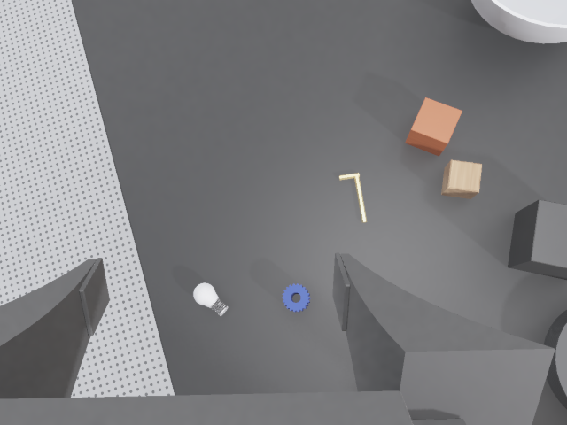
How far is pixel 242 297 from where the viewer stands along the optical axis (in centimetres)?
44.6

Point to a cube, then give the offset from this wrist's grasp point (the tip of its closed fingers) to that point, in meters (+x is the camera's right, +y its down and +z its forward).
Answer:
(462,179), offset (0.175, -0.048, 0.287)

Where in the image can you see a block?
(433, 127)

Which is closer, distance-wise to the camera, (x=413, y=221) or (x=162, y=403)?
(x=162, y=403)

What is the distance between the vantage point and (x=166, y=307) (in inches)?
17.74

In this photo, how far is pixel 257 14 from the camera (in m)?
0.511

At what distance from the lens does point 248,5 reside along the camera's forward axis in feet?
1.689

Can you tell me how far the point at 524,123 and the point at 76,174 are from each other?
46.43 inches

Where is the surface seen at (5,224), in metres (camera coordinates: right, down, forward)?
(-0.786, 0.034, 1.300)

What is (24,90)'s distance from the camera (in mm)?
1390

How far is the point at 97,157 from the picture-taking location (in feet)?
4.331

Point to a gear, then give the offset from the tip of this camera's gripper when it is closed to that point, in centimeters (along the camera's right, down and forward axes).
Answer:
[291, 293], offset (2.6, 5.3, 28.2)

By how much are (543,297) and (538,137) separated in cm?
14.7

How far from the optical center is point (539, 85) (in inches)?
18.35

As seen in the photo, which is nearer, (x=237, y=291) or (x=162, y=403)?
(x=162, y=403)

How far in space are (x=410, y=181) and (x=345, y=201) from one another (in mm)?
64

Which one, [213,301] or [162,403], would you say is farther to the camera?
[213,301]

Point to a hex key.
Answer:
(359, 193)

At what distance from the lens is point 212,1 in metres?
0.520

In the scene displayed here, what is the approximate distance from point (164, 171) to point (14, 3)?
4.512 feet

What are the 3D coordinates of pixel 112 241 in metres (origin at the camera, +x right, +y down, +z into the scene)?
(-0.465, 0.078, 1.261)

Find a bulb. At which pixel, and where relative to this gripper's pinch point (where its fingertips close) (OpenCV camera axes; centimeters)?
[209, 298], offset (-4.9, 6.0, 29.2)
